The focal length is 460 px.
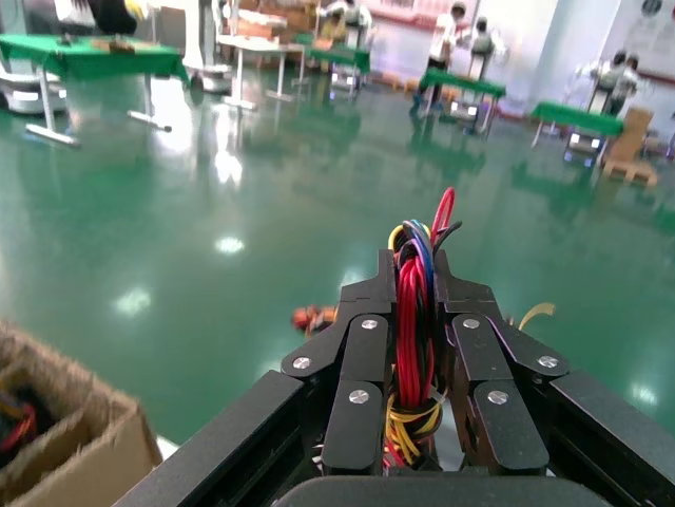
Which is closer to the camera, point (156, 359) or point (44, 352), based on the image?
point (44, 352)

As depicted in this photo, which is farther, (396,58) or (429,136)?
(396,58)

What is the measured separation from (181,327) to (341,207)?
138.1 centimetres

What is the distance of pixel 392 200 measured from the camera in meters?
3.143

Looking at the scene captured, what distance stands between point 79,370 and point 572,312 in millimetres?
2347

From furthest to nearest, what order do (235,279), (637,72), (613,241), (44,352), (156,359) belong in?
(637,72) → (613,241) → (235,279) → (156,359) → (44,352)

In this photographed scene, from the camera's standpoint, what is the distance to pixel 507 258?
8.863 ft

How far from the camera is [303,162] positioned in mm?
3542

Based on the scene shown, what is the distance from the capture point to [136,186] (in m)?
2.870

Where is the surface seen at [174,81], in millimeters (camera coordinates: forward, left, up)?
(5107, 1727, 1833)

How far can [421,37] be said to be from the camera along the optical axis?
20.397 ft

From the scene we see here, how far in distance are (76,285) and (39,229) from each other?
55.9 centimetres

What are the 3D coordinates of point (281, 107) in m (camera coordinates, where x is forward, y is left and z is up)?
(4.784, 0.563, 1.491)

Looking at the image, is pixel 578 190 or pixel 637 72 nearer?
pixel 578 190

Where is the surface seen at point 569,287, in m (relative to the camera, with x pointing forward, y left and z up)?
(2.480, -1.308, -0.194)

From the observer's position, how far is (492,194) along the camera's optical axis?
3556 mm

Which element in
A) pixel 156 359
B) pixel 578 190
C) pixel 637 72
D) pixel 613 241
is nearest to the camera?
pixel 156 359

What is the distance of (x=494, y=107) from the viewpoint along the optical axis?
5.668 metres

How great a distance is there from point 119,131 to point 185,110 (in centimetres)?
76.9

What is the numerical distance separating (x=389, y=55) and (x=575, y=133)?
275.2 cm

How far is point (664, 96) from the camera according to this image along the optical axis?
5.755m

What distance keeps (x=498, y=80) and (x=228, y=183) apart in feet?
15.671

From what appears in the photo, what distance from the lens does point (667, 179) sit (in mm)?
4927
